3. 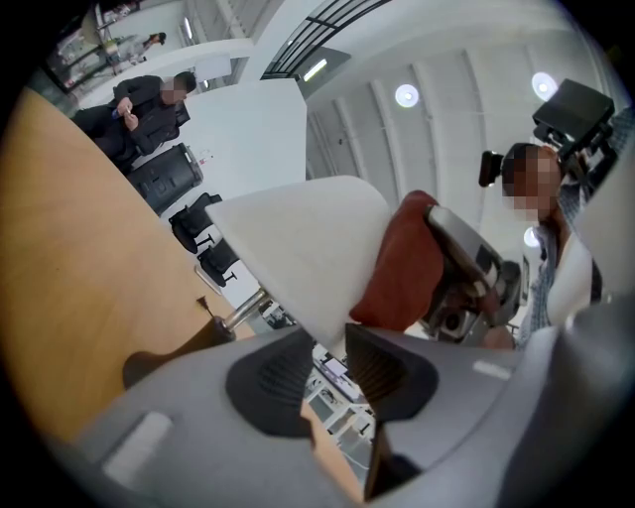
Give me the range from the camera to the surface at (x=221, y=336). 0.13 metres
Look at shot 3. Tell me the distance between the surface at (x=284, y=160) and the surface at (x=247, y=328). 2.84 metres
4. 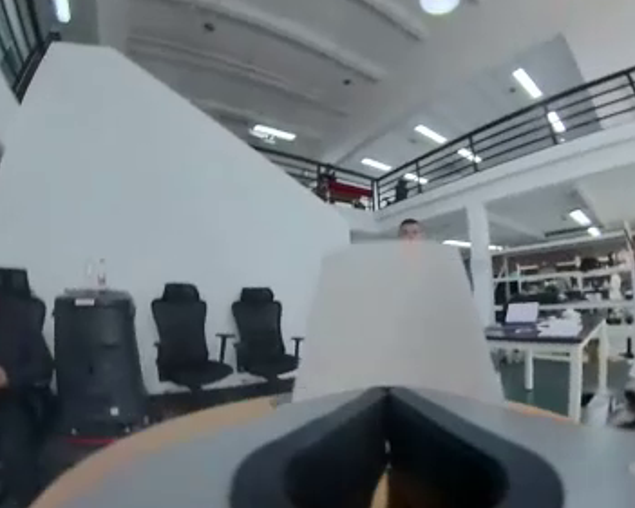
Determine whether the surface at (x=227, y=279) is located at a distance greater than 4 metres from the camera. No
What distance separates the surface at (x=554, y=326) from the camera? 1.26 metres
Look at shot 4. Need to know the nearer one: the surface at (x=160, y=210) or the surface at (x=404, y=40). The surface at (x=160, y=210)
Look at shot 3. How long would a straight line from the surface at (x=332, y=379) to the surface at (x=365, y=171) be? 5.29 metres
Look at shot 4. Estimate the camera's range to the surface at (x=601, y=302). 2.07 metres
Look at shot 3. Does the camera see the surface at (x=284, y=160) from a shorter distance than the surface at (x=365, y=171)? Yes
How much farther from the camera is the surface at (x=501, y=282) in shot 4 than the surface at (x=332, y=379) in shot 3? 2.24 metres
